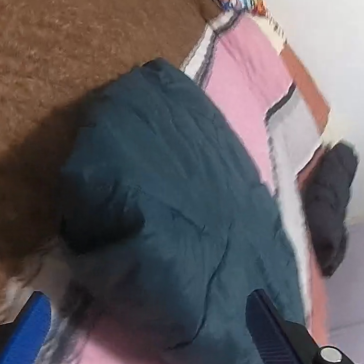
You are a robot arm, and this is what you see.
the point at (222, 348) or the point at (150, 240) farther away: point at (222, 348)
distance the point at (19, 197) to the point at (150, 240) (centimetres): 9.3
the point at (15, 274) camera range (centimetres): 15.1
